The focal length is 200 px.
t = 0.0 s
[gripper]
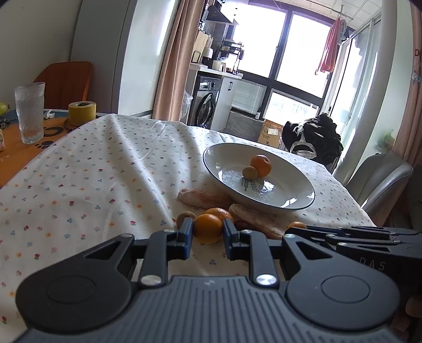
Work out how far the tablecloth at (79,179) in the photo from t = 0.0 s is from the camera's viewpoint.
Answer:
Somewhere near 0.244 m.
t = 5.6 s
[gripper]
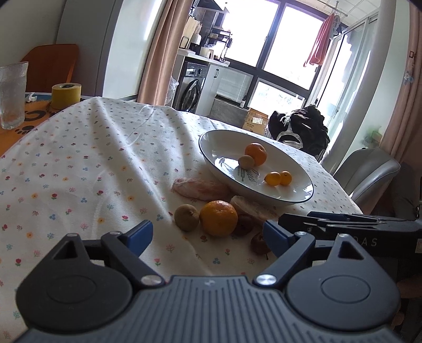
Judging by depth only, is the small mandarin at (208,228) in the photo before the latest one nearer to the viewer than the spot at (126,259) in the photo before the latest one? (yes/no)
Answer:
no
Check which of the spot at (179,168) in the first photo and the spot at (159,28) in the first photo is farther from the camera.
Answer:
The spot at (159,28) in the first photo is the more distant one.
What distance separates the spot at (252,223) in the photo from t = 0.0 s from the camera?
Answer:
Looks like 0.229 m.
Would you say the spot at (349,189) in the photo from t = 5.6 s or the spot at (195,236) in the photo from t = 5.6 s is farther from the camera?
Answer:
The spot at (349,189) in the photo from t = 5.6 s is further away.
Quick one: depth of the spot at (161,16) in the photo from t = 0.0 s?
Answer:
Roughly 0.816 m.
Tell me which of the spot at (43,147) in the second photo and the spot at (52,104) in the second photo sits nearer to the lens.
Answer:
The spot at (43,147) in the second photo, by the look of it.
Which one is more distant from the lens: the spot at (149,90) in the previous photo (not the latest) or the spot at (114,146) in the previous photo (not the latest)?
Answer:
The spot at (149,90) in the previous photo (not the latest) lies farther out.
